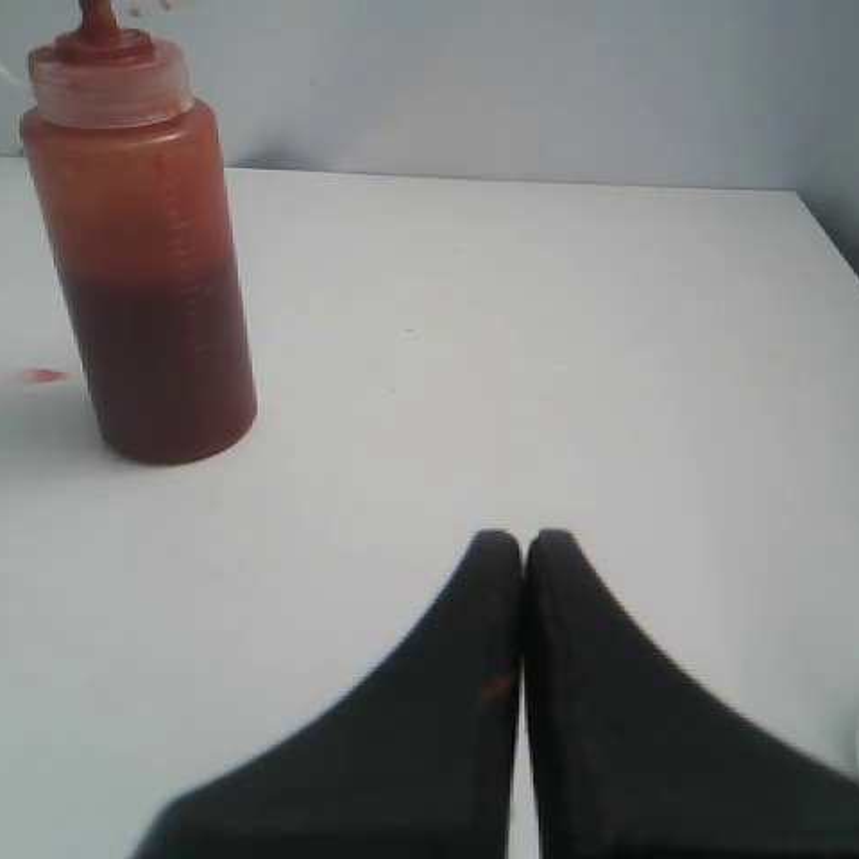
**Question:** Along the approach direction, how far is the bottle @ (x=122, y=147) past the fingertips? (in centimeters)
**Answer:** 23.2 centimetres

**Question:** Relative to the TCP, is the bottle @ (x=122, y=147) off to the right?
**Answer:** no

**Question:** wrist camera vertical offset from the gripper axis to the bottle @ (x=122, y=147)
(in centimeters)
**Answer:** 4.6 centimetres up

